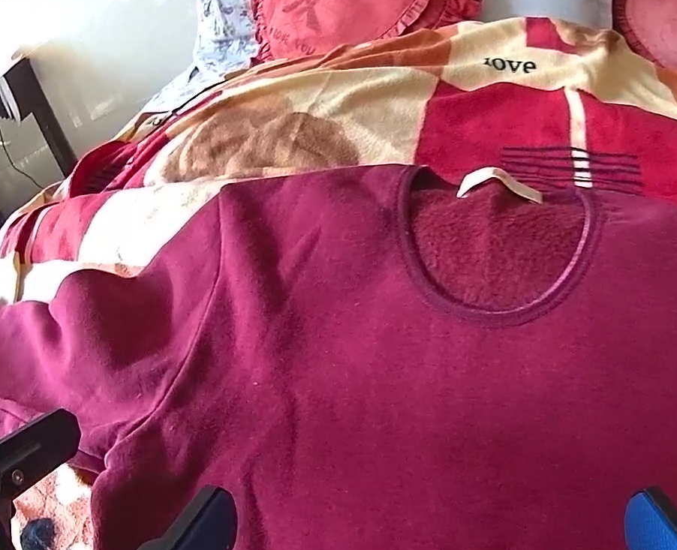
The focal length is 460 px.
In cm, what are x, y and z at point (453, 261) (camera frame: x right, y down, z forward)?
(5.4, -0.7, 21.6)

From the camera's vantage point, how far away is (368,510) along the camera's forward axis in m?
0.171

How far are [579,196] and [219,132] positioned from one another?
309 millimetres

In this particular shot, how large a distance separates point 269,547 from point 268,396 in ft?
0.239

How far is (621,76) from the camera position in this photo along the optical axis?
0.364m

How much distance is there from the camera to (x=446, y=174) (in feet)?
1.135

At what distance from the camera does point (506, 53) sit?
417 millimetres

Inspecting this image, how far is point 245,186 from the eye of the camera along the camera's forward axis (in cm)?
27.6

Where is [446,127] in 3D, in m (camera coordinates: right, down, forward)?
(0.086, -0.129, 0.375)

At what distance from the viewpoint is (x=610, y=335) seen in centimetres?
16.9

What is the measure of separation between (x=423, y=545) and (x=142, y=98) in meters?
1.643

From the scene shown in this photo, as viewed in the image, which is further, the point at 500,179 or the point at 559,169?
the point at 559,169

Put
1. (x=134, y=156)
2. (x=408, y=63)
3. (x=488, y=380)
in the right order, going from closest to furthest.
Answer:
(x=488, y=380) → (x=408, y=63) → (x=134, y=156)

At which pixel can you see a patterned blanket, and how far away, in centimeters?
(572, 73), 35.9 centimeters

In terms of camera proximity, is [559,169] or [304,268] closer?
[304,268]

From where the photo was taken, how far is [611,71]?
360 millimetres

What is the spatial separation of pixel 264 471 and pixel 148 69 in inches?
59.87

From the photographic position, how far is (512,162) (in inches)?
13.45
